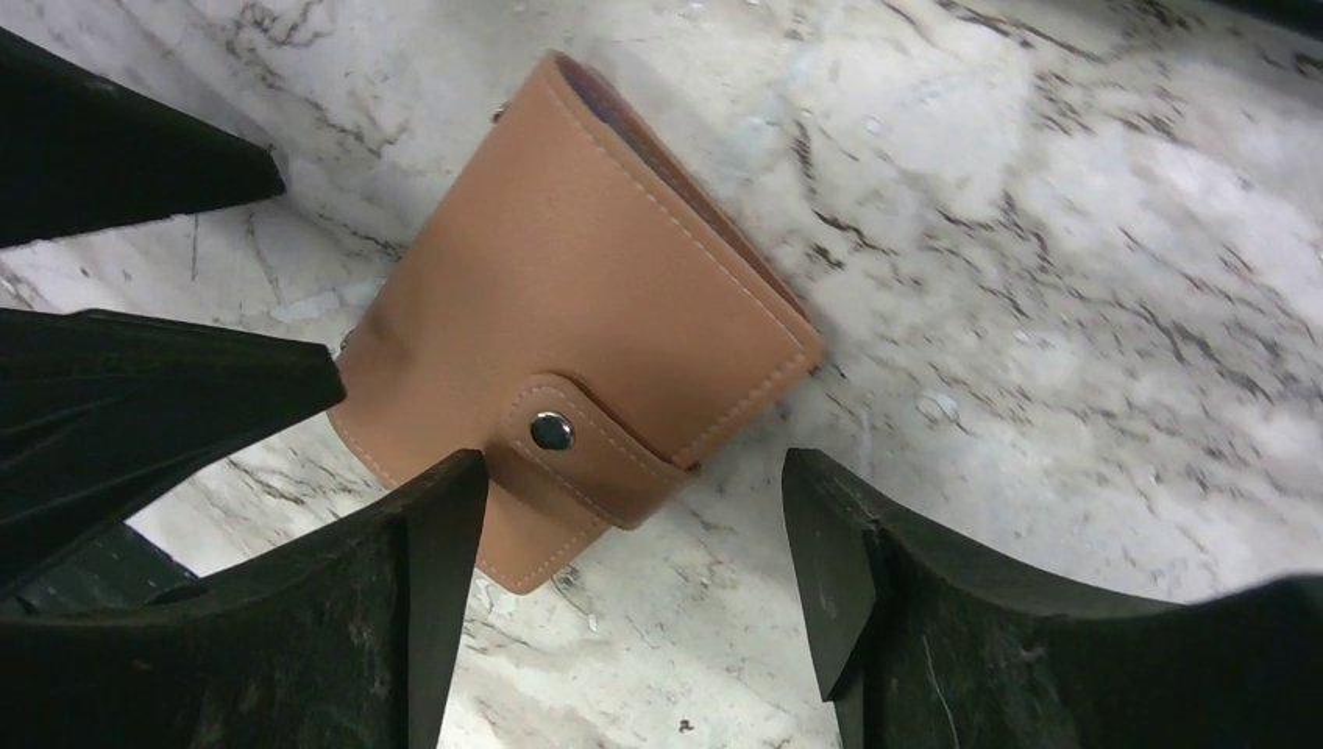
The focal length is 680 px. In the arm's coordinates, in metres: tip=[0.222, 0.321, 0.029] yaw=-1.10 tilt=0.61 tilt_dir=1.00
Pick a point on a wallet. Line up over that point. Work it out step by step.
Wallet: pixel (585, 331)
Where the gripper would land: (635, 462)
Error right in the picture ≈ -0.006 m
Error up in the picture ≈ 0.031 m
Picture right, in the arm's axes = (cos(yaw), sin(yaw)) = (cos(-1.10), sin(-1.10)) = (0.454, -0.891)
Picture up, in the arm's axes = (-sin(yaw), cos(yaw)) = (0.891, 0.454)
Move = error right × picture right + error up × picture up = -0.006 × (0.454, -0.891) + 0.031 × (0.891, 0.454) = (0.025, 0.019) m
Goal = tip + move = (0.222, 0.321) + (0.025, 0.019) = (0.247, 0.340) m
Distance to move = √(0.025² + 0.019²) = 0.031 m
Already lined up (within 0.02 m)? 0.031 ≥ 0.02, so no
